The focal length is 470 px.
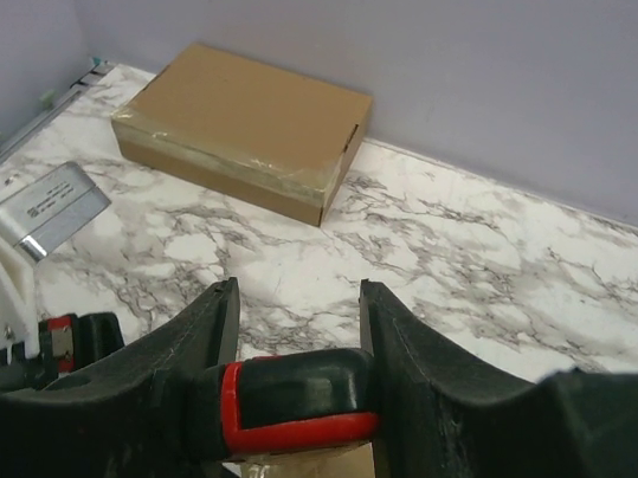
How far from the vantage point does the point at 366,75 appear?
57.8cm

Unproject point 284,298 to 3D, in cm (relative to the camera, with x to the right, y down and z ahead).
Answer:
(-3.5, 6.1, 47.8)

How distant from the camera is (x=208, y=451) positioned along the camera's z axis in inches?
3.49

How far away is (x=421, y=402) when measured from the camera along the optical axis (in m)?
0.07

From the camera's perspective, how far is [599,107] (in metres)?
0.51

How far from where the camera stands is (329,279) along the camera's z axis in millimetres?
497

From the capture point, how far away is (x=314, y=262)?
0.51 m

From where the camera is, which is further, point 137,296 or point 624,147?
point 624,147

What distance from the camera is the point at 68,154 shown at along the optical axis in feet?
1.86

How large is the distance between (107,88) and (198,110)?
0.20m

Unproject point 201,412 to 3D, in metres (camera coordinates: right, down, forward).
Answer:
(-0.022, 0.033, 0.088)

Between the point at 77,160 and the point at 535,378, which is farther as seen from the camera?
the point at 77,160

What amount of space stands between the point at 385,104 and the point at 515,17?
7.21 inches

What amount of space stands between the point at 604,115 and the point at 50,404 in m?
0.60

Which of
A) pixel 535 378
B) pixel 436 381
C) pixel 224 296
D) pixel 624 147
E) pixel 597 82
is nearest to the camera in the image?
pixel 436 381

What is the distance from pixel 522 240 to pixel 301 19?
0.38m

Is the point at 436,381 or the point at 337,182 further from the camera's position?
the point at 337,182

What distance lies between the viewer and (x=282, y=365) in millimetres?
89

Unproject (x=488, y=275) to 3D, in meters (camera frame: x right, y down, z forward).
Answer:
(0.190, 0.040, 0.520)

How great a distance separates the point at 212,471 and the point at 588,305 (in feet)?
1.68

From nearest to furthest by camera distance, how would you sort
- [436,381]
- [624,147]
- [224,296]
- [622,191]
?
[436,381] < [224,296] < [624,147] < [622,191]

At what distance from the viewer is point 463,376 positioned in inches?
2.91

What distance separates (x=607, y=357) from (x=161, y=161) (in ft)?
1.75
